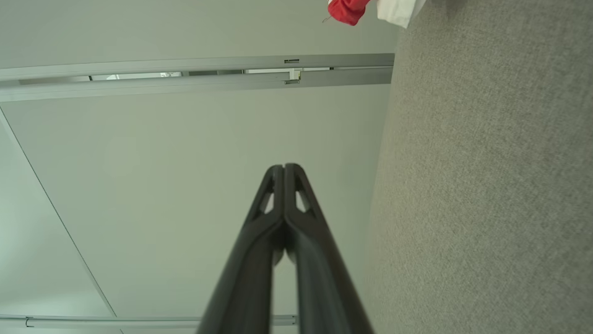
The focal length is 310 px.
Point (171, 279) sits 65.2 cm from the camera.
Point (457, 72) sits 19.5 cm from the camera.
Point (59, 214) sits 53.3 cm from the camera.
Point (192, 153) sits 48.2 cm from the camera.
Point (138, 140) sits 46.1 cm from the camera.
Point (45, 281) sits 63.5 cm from the camera.
